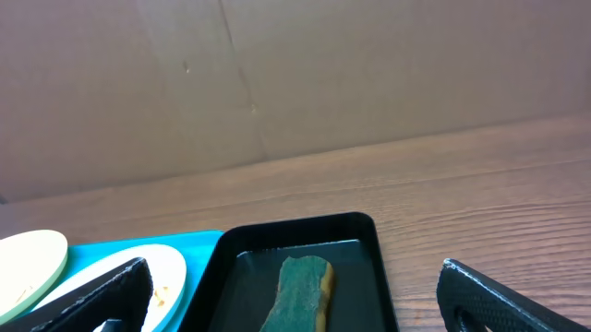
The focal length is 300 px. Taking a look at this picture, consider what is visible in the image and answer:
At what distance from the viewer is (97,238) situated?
0.514 m

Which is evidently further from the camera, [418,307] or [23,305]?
[23,305]

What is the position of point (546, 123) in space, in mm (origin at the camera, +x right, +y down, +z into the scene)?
(462, -76, 540)

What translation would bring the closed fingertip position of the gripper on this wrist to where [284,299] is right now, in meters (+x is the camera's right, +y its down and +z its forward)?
(-0.007, 0.091, 0.184)

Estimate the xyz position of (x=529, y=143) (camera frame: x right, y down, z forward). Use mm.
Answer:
(391, -35, 489)

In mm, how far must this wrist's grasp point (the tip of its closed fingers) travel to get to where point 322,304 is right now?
205

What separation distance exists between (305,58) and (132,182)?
50.4 centimetres

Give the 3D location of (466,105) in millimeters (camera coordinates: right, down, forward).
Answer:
(328, -112, 562)

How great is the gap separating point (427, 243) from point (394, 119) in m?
0.306

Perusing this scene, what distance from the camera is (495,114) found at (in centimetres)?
56.4

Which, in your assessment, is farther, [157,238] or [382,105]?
[382,105]

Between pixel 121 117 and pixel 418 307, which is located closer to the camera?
pixel 418 307

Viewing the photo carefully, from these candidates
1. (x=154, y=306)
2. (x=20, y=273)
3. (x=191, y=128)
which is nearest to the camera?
(x=154, y=306)

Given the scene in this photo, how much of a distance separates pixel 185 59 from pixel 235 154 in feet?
0.703

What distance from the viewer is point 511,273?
0.283m

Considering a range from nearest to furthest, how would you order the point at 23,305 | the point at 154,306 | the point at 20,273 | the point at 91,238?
the point at 154,306
the point at 23,305
the point at 20,273
the point at 91,238

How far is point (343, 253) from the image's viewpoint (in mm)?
349

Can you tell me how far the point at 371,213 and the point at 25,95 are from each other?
0.753m

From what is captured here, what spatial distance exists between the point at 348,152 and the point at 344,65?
17.1cm

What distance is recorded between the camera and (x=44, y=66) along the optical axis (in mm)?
602

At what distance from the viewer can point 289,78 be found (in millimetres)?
567

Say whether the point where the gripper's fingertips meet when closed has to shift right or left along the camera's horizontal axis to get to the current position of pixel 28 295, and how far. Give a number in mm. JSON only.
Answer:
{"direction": "left", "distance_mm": 341}

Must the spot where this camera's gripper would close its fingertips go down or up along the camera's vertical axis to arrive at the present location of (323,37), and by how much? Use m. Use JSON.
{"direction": "up", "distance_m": 0.260}

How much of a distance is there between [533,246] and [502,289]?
0.310 metres

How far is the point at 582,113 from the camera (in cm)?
53.9

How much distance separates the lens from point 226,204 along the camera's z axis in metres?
0.527

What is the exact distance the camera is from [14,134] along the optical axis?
690 millimetres
